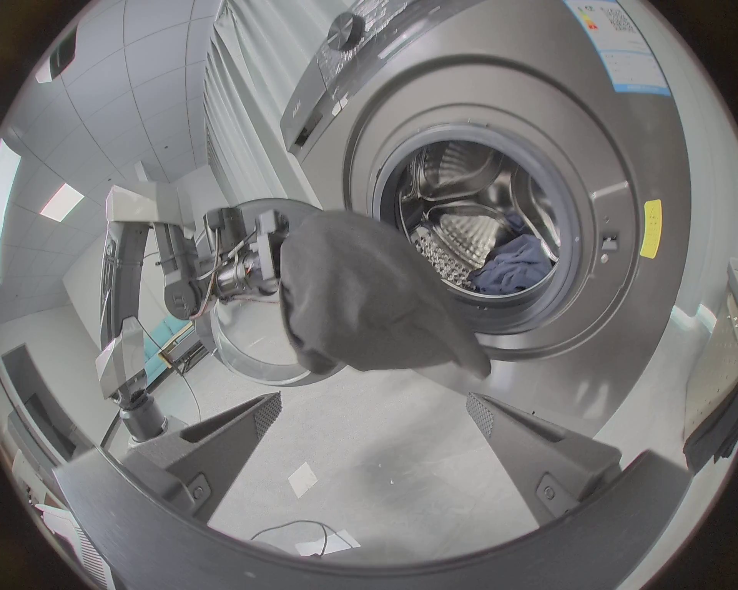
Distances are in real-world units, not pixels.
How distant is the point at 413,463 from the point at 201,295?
581 mm

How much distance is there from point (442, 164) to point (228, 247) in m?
0.545

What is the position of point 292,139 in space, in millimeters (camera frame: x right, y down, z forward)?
(-158, -320, 334)

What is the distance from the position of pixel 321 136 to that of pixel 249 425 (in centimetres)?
40.8

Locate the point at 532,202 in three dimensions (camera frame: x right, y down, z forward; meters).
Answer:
(0.368, -0.206, 0.347)

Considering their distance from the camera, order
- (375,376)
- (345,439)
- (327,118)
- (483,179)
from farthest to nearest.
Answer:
(375,376) → (345,439) → (483,179) → (327,118)

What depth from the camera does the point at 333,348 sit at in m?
0.136

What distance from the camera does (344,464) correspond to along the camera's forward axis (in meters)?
0.475

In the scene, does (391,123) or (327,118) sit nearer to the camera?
(391,123)

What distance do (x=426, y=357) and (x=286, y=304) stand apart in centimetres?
13.4

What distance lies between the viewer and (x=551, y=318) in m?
0.212

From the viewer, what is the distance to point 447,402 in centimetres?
51.8

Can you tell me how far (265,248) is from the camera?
0.180 m

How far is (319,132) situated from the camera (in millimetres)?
291

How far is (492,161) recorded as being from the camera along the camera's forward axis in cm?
35.7

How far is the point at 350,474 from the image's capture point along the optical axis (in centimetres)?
44.0

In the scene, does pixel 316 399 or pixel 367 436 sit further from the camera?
pixel 316 399
